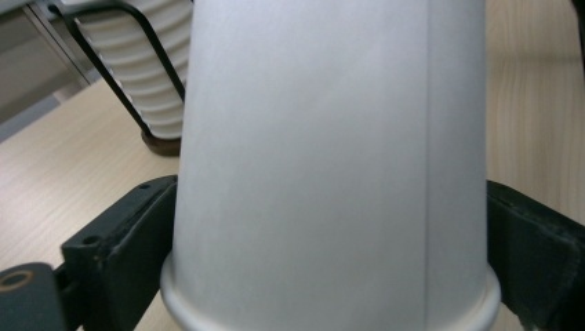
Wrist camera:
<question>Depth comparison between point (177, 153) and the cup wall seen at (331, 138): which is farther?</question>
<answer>point (177, 153)</answer>
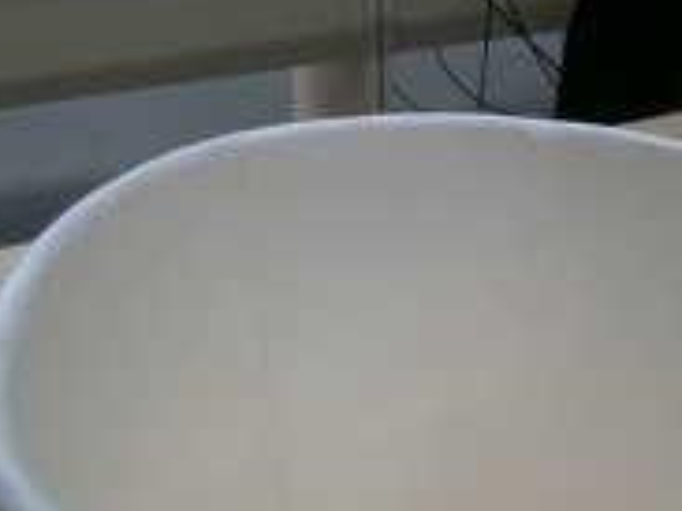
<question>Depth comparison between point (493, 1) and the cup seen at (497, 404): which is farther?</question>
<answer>point (493, 1)</answer>
